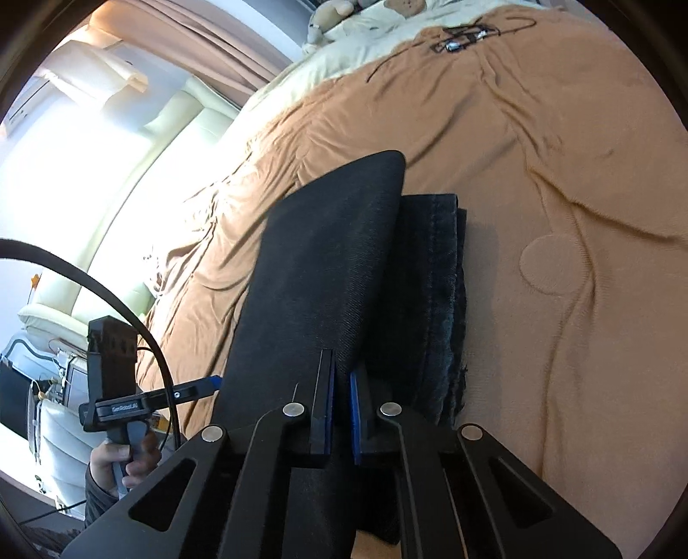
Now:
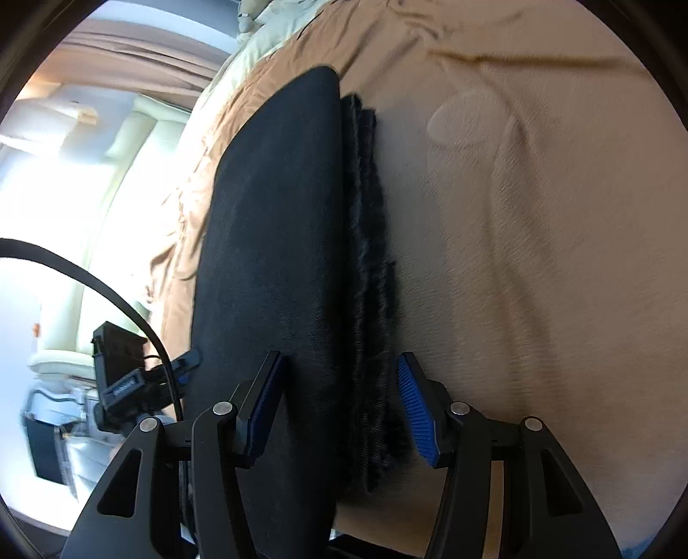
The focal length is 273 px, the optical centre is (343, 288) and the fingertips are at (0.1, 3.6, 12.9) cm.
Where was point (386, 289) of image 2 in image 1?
[457, 391]
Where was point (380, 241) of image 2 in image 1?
[459, 351]
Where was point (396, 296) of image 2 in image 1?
[463, 398]
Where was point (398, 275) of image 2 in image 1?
[469, 382]
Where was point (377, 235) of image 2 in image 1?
[458, 346]
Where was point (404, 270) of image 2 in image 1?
[475, 380]
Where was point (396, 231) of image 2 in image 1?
[474, 346]
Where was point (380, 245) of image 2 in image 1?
[459, 354]
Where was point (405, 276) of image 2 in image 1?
[475, 384]
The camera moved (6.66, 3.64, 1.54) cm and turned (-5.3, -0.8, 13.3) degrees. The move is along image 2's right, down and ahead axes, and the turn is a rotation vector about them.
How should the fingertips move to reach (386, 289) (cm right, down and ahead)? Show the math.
Same point in image 1: (457, 391)
Lens distortion: too large to triangulate
Estimated depth ≈ 13.6 cm
Right of the camera = (x − centre x) × depth / focal length = (386 − 343) × 13.6 / 273 = 2.1 cm
Down from the camera = (y − centre y) × depth / focal length = (289 − 288) × 13.6 / 273 = 0.0 cm
Offset = (right, down, depth) − fingertips = (2.1, 0.0, 13.6) − (0.1, 3.6, 12.9) = (2.0, -3.6, 0.7) cm
Would the fingertips close on that exact spot? no
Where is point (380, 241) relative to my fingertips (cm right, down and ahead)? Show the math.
Same point in image 1: (459, 351)
Lens distortion: too large to triangulate
Estimated depth ≈ 14.5 cm
Right of the camera = (x − centre x) × depth / focal length = (380 − 343) × 14.5 / 273 = 2.0 cm
Down from the camera = (y − centre y) × depth / focal length = (241 − 288) × 14.5 / 273 = -2.5 cm
Offset = (right, down, depth) − fingertips = (2.0, -2.5, 14.5) − (0.1, 3.6, 12.9) = (1.9, -6.1, 1.6) cm
Would the fingertips close on that exact spot? no
